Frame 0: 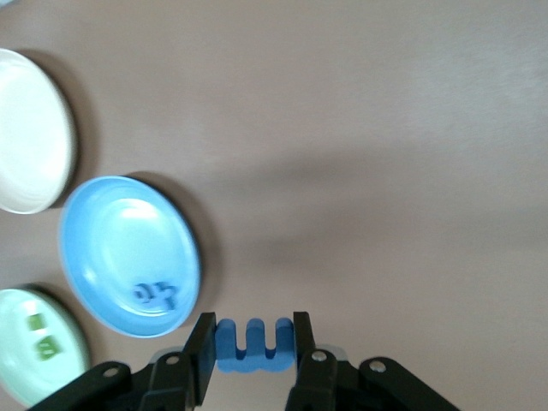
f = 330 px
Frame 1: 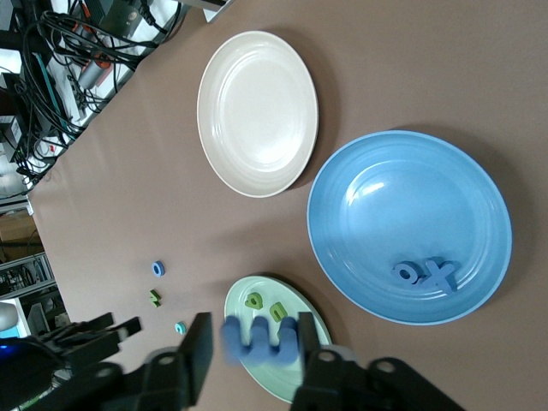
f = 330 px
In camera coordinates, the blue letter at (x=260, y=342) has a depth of 15.2 cm.
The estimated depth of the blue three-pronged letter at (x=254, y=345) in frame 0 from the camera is 14.9 cm.
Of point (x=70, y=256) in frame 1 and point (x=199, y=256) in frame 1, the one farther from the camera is point (x=70, y=256) in frame 1.
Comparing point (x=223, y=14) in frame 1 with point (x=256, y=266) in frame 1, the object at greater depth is point (x=256, y=266) in frame 1.
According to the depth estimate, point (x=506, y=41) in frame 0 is 24.5 cm from the camera.
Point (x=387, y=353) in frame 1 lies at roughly 39.1 cm from the camera.
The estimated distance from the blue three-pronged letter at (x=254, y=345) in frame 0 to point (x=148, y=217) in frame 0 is 26.8 cm.
